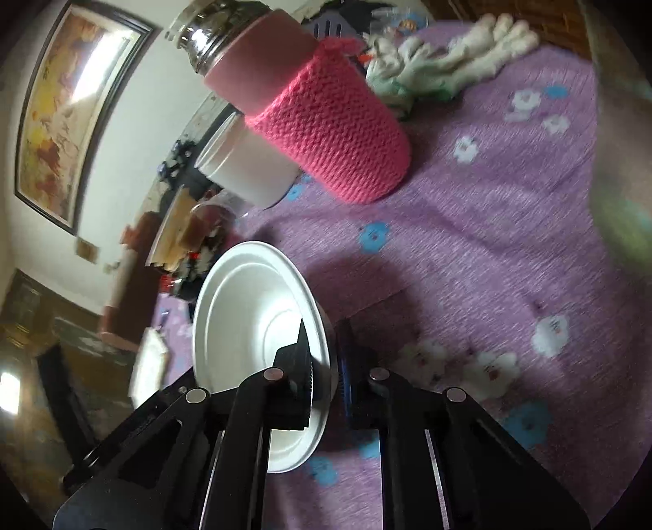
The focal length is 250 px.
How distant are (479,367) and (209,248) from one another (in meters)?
0.243

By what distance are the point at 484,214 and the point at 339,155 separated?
92 millimetres

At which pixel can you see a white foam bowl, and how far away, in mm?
(253, 314), 171 mm

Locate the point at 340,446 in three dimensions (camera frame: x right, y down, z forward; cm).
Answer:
(1.0, 10.5, 12.0)

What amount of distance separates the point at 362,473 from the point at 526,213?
0.168 metres

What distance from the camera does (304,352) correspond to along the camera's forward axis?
93 mm

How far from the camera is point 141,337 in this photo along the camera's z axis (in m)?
1.108

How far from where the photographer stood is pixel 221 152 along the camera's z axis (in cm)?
22.6

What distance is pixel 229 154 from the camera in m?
0.230

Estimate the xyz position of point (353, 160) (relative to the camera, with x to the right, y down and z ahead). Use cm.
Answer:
(1.9, -6.6, 14.5)

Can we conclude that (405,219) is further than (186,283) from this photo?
No

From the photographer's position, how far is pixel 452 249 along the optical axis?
126mm

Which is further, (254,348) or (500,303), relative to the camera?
(254,348)

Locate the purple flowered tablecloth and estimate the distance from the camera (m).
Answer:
(469, 245), 0.120 m

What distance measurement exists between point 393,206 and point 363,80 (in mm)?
89

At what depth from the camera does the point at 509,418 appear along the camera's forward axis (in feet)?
0.234

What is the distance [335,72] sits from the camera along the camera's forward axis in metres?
0.104

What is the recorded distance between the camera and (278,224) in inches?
10.70

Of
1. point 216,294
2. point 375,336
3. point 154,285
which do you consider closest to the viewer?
point 375,336
